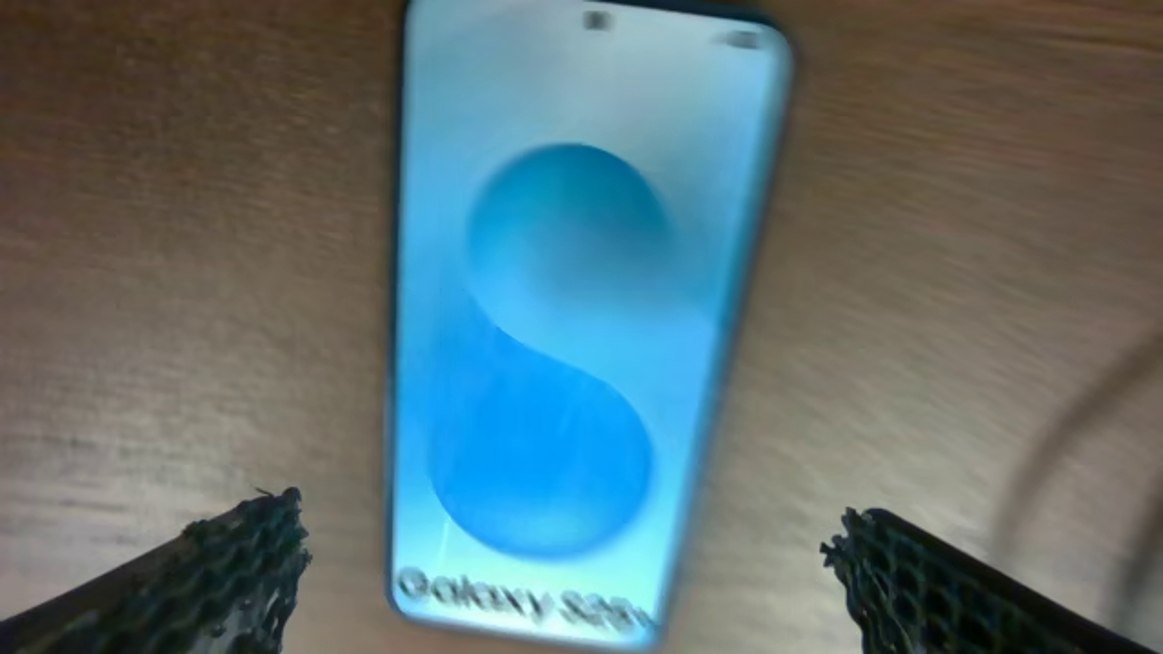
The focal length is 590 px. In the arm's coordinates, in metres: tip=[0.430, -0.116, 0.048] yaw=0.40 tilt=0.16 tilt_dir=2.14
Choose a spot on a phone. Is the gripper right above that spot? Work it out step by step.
Phone: pixel (591, 109)
Spot straight below the gripper: (586, 405)
Error right in the image ≈ 0.000 m
Error up in the image ≈ 0.067 m
Image right, in the arm's axes = (cos(yaw), sin(yaw)) = (cos(0.40), sin(0.40)) = (0.921, 0.389)
Image up, in the arm's axes = (-sin(yaw), cos(yaw)) = (-0.389, 0.921)
Move = error right × image right + error up × image up = 0.000 × (0.921, 0.389) + 0.067 × (-0.389, 0.921) = (-0.026, 0.062) m
New position = tip + move = (0.430, -0.116) + (-0.026, 0.062) = (0.404, -0.054) m
Distance to move = √((-0.026)² + 0.062²) = 0.067 m
Lined up (within 0.02 m)? 0.067 ≥ 0.02, so no
